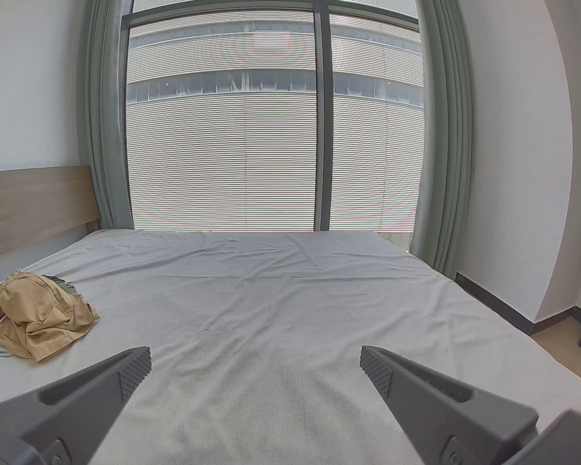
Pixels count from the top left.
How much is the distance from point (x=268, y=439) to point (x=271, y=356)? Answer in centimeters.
Around 18.5 centimeters, point to point.
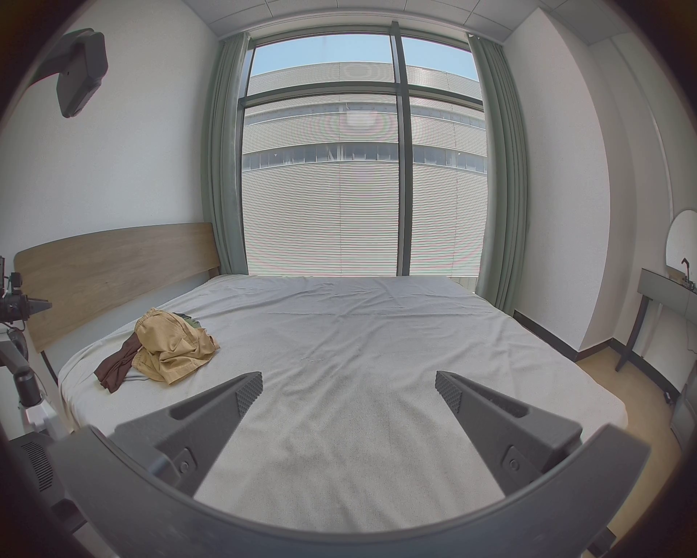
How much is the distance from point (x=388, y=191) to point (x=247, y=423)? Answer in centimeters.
Around 162.4 centimeters, point to point.
